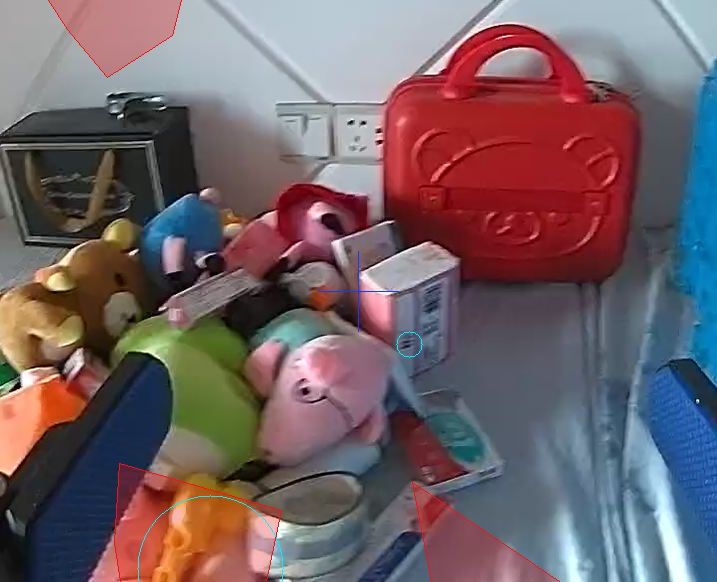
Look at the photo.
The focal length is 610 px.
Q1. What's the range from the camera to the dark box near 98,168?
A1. approx. 75.9 cm

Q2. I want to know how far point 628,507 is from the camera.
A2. approx. 45.2 cm

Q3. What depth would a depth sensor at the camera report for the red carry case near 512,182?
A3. approx. 64.8 cm

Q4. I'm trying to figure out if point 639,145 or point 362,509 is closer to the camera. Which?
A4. point 362,509

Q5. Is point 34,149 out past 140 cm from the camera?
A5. no

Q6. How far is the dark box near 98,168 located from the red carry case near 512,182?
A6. approx. 53.4 cm

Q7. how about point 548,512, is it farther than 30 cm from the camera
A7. yes

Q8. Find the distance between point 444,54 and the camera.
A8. approx. 73.9 cm

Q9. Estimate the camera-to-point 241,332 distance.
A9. approx. 57.1 cm

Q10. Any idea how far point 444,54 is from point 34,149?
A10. approx. 58.2 cm

